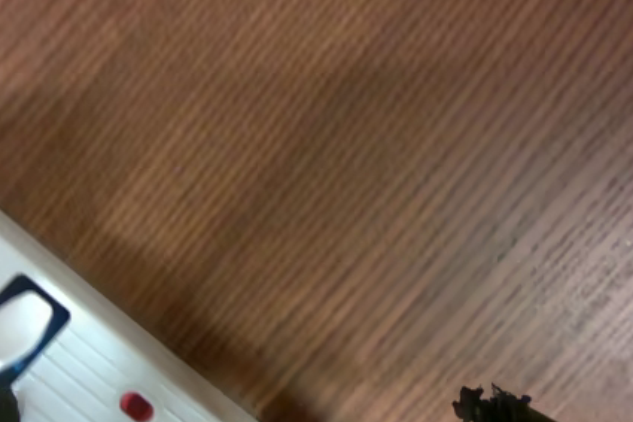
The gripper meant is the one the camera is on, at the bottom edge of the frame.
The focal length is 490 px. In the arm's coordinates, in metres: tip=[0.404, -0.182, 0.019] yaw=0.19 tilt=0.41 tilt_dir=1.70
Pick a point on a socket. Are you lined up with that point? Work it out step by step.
Socket: pixel (78, 376)
Where the gripper would land: (248, 372)
Gap right in the image ≈ -0.037 m
Gap up in the image ≈ 0.004 m
Image right, in the arm's axes = (cos(yaw), sin(yaw)) = (cos(0.19), sin(0.19)) = (0.982, 0.189)
Image up, in the arm's axes = (-sin(yaw), cos(yaw)) = (-0.189, 0.982)
Move = gap right × image right + gap up × image up = -0.037 × (0.982, 0.189) + 0.004 × (-0.189, 0.982) = (-0.037, -0.003) m
New position = tip + move = (0.404, -0.182) + (-0.037, -0.003) = (0.367, -0.185) m
Length of the move = √((-0.037)² + (-0.003)²) = 0.037 m
Lined up (within 0.02 m)? 0.037 ≥ 0.02, so no
